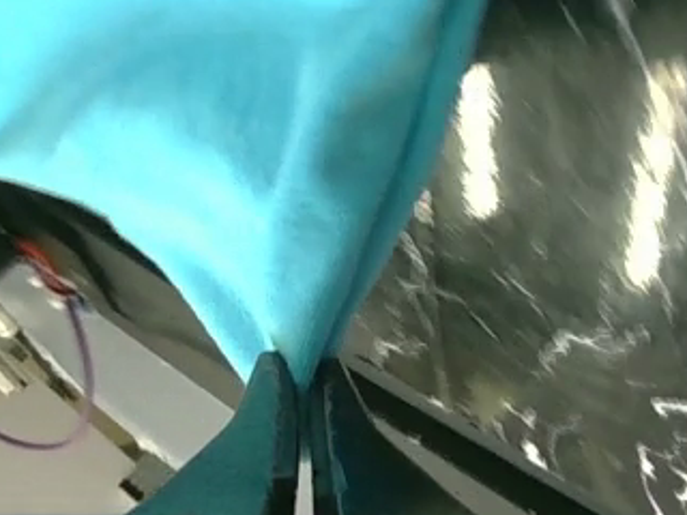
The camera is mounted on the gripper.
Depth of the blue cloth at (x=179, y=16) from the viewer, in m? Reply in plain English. The range from the camera to the blue cloth at (x=179, y=16) is 0.188 metres.
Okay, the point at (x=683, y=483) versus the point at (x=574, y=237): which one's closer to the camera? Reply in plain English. Between the point at (x=574, y=237) and the point at (x=683, y=483), the nearer to the camera turns out to be the point at (x=574, y=237).
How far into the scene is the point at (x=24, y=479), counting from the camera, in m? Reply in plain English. From the viewpoint of this photo, the point at (x=24, y=479) is 2.454 metres away.
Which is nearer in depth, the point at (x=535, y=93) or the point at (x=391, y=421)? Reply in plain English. Comparing the point at (x=535, y=93) with the point at (x=391, y=421), the nearer to the camera is the point at (x=535, y=93).
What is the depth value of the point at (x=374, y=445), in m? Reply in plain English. From the viewpoint of this photo, the point at (x=374, y=445) is 0.099 metres away.
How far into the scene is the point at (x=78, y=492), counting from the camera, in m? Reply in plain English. The distance from the camera to the point at (x=78, y=492) is 2.464 metres.
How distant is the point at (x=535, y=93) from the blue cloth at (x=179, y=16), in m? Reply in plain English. The distance separating the blue cloth at (x=179, y=16) and the point at (x=535, y=93) is roughly 0.084 metres.
